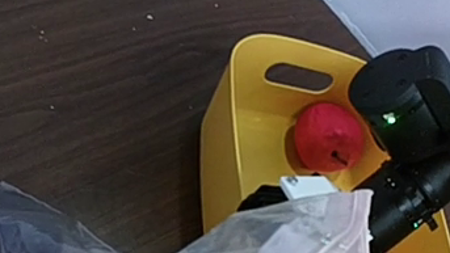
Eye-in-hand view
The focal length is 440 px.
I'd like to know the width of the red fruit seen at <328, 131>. About 7.8 centimeters.
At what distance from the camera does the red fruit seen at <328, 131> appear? About 46.7 centimeters.
